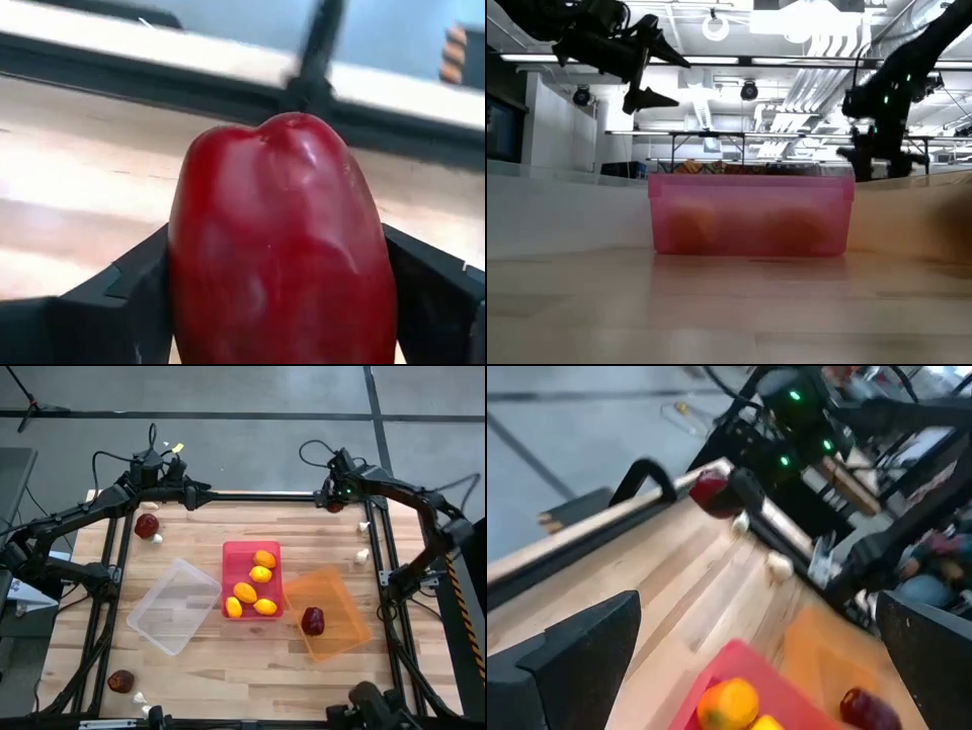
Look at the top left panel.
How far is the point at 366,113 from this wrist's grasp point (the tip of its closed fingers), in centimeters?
9.1

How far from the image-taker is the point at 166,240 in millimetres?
92

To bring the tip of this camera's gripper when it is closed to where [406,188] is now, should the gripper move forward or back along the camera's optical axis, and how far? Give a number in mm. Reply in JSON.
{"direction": "forward", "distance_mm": 71}

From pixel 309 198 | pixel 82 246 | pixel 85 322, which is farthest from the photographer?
pixel 82 246

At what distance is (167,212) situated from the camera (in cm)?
18.8

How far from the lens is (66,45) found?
18.0 cm

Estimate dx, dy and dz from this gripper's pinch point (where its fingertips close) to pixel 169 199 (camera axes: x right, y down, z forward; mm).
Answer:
(-57, -9, 80)

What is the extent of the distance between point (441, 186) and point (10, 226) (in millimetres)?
247

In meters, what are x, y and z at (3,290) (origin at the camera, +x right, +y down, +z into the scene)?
(-0.137, 0.062, 0.193)

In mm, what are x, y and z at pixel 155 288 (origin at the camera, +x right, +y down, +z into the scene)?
(-20, 24, 75)

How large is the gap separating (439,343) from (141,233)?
0.15 m

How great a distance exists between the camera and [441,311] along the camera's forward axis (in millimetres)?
71

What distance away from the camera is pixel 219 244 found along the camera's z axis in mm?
74

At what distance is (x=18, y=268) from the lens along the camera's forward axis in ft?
0.63

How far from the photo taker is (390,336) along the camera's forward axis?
0.08 metres

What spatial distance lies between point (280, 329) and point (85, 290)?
41 mm

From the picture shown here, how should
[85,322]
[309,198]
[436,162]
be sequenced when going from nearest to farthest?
[85,322]
[309,198]
[436,162]

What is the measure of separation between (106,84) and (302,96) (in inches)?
4.19

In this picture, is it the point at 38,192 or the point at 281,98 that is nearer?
the point at 281,98

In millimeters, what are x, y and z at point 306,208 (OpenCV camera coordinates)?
(14, 6, 73)

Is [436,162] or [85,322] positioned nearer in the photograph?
[85,322]

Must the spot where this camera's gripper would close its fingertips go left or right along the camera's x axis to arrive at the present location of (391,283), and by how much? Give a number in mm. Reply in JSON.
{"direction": "right", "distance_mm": 21}

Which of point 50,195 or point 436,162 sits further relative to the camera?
point 50,195

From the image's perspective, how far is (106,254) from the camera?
190 millimetres

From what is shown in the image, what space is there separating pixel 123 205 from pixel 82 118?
0.06m

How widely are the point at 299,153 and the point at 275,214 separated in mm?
16

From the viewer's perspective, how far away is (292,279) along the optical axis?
0.231 feet
